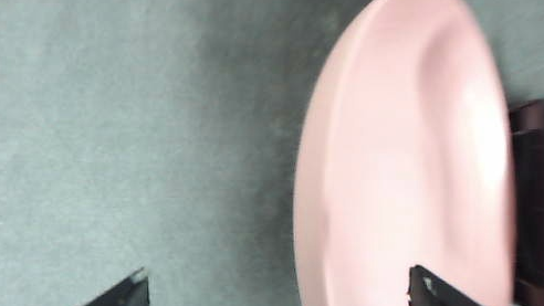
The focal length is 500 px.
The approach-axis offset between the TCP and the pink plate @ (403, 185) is 13.9 cm.
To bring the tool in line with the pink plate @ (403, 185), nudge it right.
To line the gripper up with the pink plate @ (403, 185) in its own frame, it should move 6.4 cm to the right and 3.3 cm down.
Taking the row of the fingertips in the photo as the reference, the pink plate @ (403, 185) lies above it.
